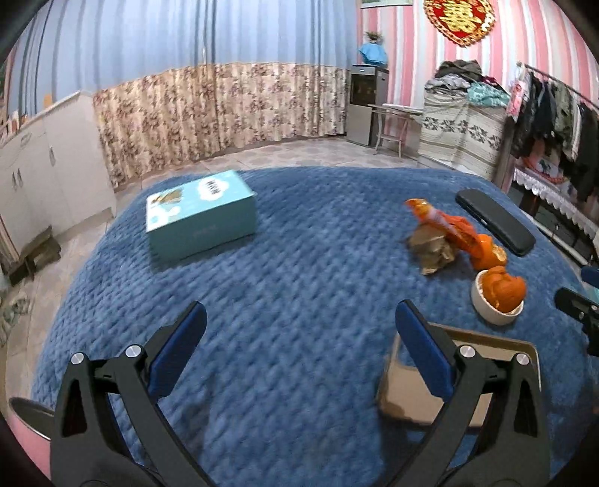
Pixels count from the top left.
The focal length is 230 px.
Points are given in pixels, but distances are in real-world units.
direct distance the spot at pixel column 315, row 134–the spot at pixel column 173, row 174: 175 centimeters
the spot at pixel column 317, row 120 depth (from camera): 257 centimeters
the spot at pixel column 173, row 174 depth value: 182 centimeters
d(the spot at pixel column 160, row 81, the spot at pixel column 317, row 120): 186 centimeters
